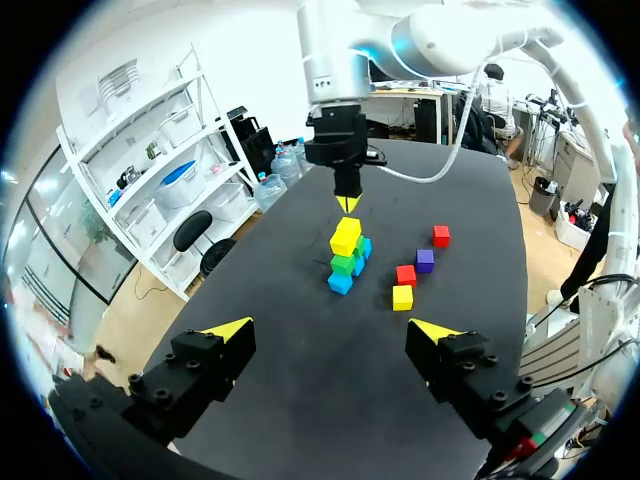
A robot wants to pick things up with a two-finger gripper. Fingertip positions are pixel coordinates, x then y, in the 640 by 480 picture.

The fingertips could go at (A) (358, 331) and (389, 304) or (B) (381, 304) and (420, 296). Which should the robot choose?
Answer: B

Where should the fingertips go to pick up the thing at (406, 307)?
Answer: [[386, 302], [416, 299]]

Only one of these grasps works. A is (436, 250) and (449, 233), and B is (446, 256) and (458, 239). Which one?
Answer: A

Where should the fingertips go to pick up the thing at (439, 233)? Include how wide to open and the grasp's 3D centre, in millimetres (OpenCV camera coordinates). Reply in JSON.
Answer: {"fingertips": [[427, 239], [451, 240]], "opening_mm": 52, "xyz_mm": [221, -10, 383]}

